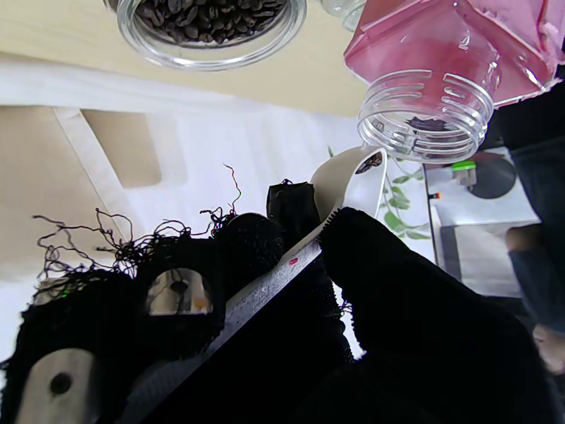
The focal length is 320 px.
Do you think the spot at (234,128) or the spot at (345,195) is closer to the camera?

the spot at (345,195)

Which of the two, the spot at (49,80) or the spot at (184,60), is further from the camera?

the spot at (49,80)

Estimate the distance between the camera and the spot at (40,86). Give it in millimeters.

378 mm

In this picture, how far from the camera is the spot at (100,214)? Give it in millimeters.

398 mm

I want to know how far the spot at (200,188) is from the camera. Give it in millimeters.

524 mm

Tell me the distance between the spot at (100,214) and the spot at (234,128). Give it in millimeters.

304 mm

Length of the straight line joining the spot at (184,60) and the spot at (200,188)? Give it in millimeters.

343 mm

